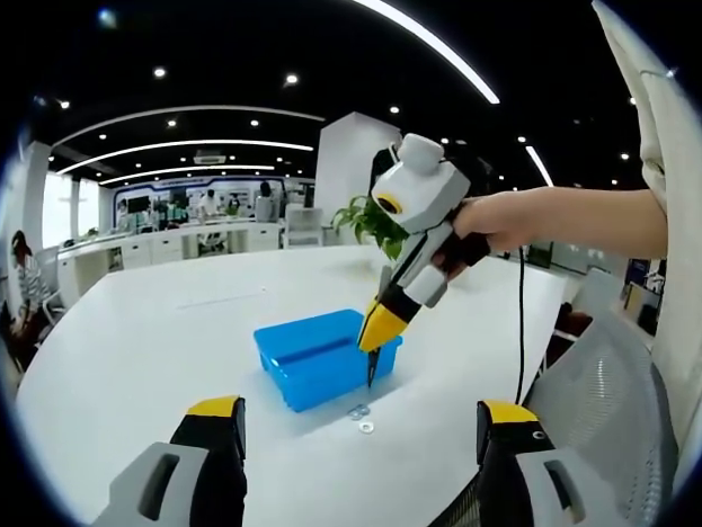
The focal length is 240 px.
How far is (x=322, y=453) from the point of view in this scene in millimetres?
169

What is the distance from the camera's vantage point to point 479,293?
0.670 metres

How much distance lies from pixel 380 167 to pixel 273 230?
5.140 ft

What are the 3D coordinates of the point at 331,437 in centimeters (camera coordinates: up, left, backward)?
(-17.2, 2.2, -19.0)

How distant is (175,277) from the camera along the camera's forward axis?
0.648 meters

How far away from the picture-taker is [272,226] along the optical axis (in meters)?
2.686

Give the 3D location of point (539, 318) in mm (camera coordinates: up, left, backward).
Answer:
(-137, -514, -488)

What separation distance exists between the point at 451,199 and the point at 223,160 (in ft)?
19.333

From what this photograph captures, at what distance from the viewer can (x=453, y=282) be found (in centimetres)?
77.5

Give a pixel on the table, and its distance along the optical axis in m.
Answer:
(360, 413), 0.224 m

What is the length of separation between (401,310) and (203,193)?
5.718m

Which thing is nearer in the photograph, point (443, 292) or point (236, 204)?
point (443, 292)

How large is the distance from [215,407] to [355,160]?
323.2cm

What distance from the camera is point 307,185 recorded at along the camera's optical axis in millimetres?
5118

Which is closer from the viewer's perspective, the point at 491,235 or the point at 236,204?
the point at 491,235

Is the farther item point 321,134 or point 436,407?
point 321,134

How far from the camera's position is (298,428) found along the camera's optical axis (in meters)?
0.197

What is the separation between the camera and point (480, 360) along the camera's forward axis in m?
0.325
